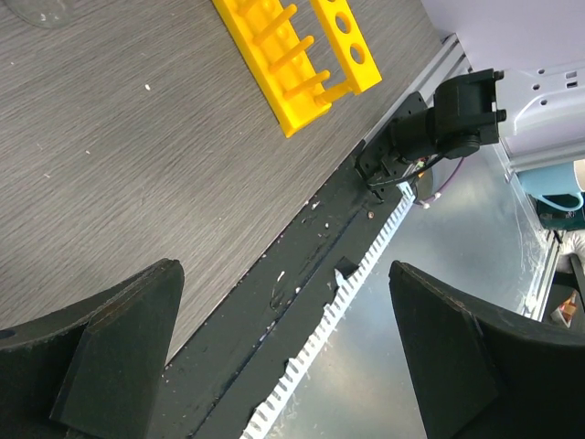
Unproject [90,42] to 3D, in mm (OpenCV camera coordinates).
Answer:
(-168, -149, 295)

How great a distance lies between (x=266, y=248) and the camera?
1.239ft

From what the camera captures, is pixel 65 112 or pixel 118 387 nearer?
pixel 118 387

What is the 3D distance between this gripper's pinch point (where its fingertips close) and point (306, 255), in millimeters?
261

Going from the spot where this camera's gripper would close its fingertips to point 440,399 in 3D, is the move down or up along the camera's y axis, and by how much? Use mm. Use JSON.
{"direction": "down", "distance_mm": 32}

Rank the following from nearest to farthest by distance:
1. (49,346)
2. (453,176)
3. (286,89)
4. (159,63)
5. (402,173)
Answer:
(49,346), (159,63), (286,89), (402,173), (453,176)

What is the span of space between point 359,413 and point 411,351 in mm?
361

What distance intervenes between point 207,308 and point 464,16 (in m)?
0.677

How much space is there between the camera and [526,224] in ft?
2.566

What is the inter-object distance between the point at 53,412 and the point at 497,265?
754mm

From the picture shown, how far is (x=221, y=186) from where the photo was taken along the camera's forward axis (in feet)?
1.162

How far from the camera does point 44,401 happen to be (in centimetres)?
6.6

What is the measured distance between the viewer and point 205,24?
0.360 metres

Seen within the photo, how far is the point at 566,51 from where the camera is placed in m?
0.603

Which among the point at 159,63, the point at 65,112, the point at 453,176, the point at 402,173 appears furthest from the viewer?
the point at 453,176

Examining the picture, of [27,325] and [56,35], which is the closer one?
[27,325]

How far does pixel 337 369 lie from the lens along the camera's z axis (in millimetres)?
417

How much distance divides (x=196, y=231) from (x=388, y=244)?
27.6cm

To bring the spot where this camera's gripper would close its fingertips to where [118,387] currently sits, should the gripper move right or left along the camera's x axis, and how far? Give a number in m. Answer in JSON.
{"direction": "left", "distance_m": 0.043}

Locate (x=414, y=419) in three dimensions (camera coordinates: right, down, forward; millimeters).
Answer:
(166, 272, 488)

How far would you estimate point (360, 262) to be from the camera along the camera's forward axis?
1.503ft

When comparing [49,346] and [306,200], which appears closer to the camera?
[49,346]

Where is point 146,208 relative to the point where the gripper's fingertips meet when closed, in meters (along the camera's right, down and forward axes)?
(-0.123, -0.030, 0.160)

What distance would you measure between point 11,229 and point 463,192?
632 mm

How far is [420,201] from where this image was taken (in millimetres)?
548

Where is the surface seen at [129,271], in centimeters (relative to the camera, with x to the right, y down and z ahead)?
(-13.6, 4.1, 29.6)

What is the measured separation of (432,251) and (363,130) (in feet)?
0.723
